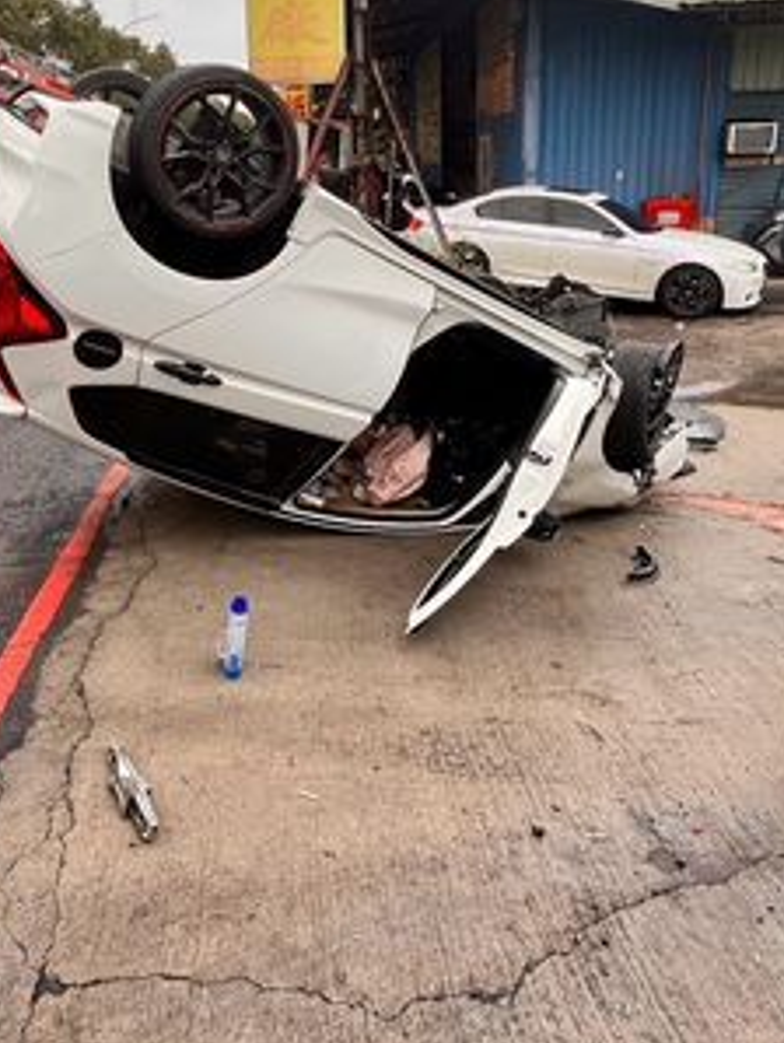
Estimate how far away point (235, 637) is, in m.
3.236
